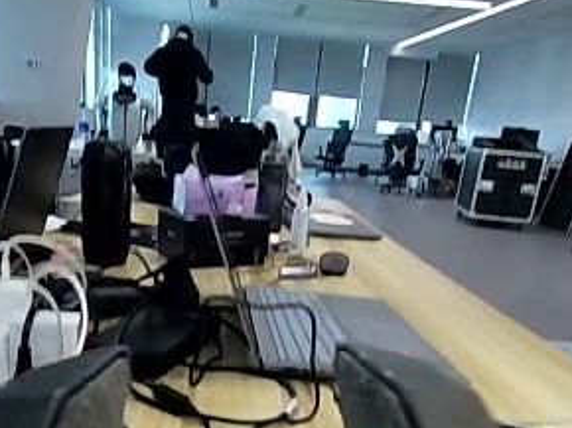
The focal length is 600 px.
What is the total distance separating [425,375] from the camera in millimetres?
76

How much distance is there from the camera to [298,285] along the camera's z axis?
1048mm

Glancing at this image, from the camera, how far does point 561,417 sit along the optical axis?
0.62 meters

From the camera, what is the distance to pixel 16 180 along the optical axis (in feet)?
2.82

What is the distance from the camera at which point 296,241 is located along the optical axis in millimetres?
1338

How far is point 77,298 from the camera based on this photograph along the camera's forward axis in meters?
0.54

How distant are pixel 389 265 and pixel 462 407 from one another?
1197 mm

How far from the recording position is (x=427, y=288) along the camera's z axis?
43.35 inches

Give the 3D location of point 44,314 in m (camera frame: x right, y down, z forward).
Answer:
(-0.215, 0.088, 0.510)

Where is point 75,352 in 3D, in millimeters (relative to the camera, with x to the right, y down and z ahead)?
(-187, 121, 506)

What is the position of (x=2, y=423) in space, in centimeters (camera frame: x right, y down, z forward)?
(-3.2, 2.4, 6.3)

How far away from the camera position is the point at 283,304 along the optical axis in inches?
33.84

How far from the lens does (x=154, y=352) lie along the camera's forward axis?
2.023 ft
